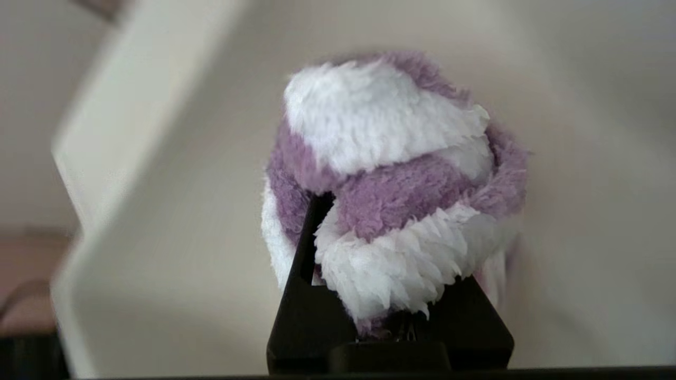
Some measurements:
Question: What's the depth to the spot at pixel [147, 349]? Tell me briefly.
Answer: 22.3 cm from the camera.

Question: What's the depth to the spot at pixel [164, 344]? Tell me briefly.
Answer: 22.9 cm from the camera.

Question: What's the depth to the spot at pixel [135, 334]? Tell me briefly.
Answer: 22.5 cm from the camera.

